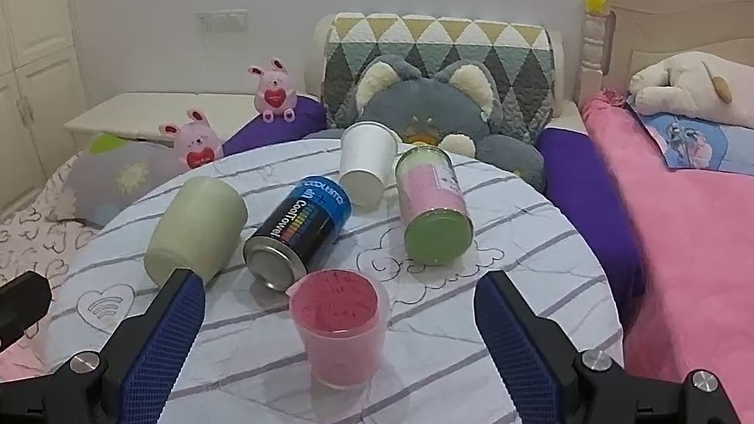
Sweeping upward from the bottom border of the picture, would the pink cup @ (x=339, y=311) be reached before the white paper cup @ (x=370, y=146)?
yes
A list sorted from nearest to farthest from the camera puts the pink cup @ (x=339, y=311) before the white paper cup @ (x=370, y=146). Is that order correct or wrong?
correct
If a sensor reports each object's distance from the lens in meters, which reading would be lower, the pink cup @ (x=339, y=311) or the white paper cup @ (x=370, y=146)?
the pink cup
